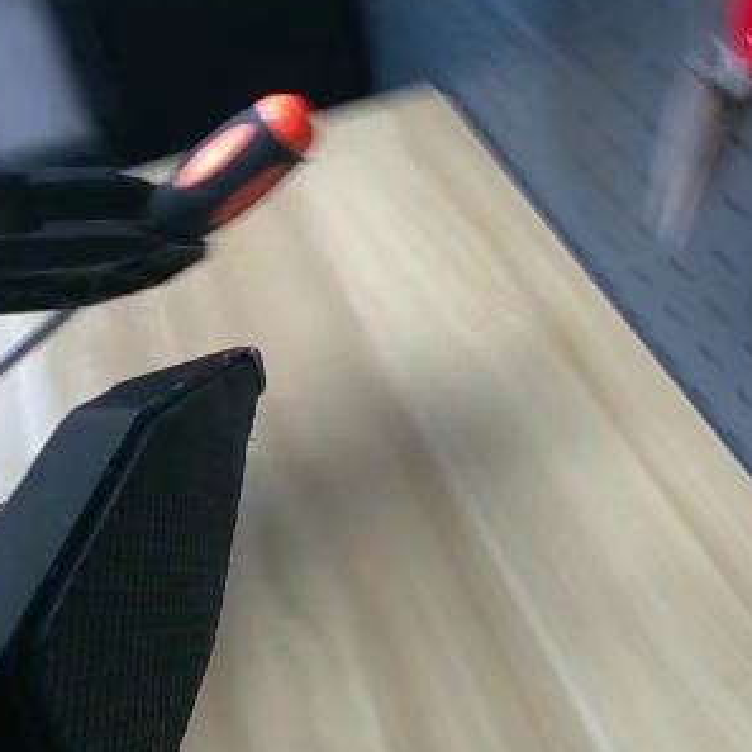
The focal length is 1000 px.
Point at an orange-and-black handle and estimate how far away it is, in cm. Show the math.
Pixel: (236, 165)
Endpoints: (168, 234), (302, 100)
Size in pixels = sqrt((302 - 168)^2 + (234 - 100)^2) = 190 px
Actual size ≈ 5.9 cm
Distance from the camera = focal length * actual size / size in pixels = 1000 * 5.9 / 190 = 31.1 cm
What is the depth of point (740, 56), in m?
0.216
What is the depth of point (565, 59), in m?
0.400
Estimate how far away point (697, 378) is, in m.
0.388
